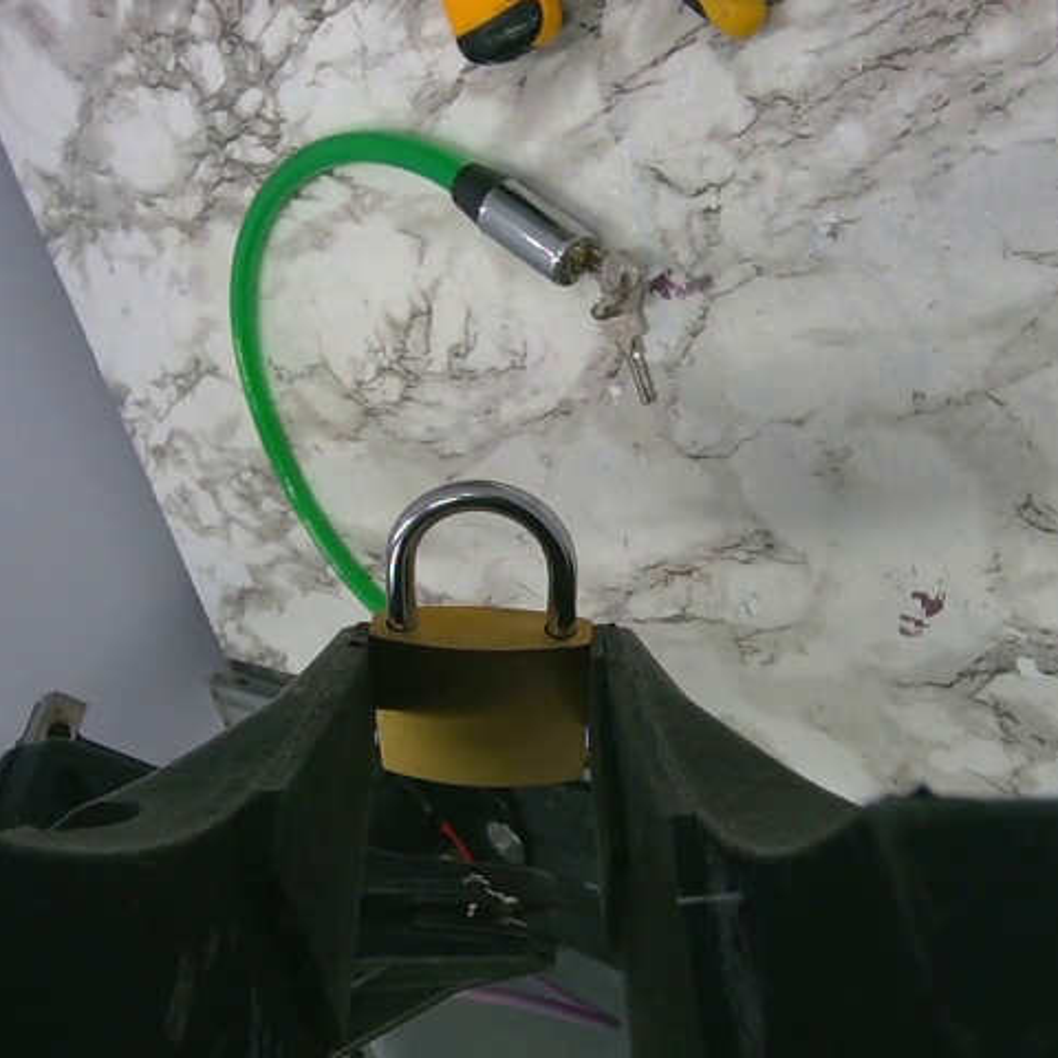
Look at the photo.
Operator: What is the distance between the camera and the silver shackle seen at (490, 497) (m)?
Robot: ~0.128 meters
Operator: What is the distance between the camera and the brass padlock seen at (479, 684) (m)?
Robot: ~0.141 meters
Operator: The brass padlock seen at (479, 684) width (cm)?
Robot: ~3.6 centimeters
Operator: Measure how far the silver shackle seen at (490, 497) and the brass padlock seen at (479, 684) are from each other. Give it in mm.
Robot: ~32 millimeters
